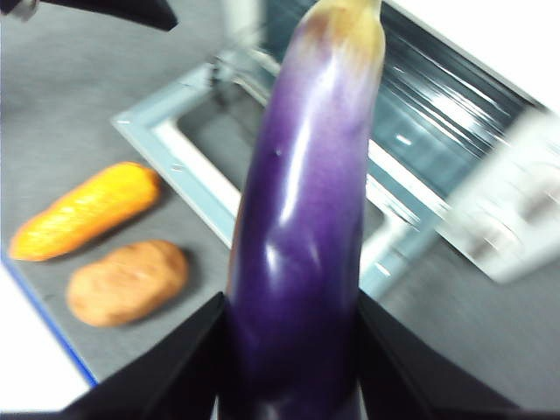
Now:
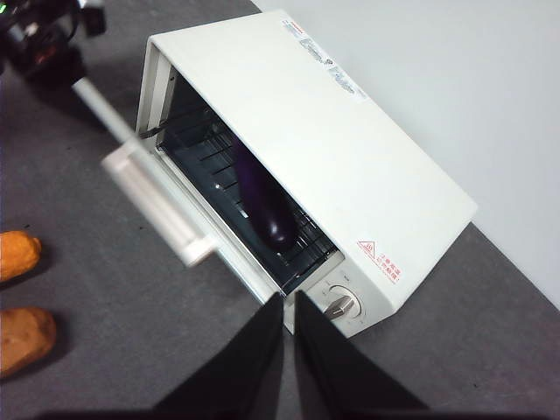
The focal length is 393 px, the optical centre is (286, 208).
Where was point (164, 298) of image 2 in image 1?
hidden
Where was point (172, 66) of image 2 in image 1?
out of view
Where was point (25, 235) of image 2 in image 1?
[140, 167]
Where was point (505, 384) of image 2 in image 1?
out of view
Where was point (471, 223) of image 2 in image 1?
out of view
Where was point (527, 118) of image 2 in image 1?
out of view
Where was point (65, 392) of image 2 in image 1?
hidden
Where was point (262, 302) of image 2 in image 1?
[417, 219]
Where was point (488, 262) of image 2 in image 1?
out of view
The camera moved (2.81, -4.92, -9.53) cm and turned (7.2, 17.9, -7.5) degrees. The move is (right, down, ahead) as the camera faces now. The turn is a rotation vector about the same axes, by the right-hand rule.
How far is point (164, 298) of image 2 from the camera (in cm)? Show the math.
In image 1: hidden, so can't triangulate
Depth: about 47.0 cm
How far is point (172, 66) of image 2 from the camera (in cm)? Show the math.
In image 1: out of view, so can't triangulate
Depth: about 41.1 cm
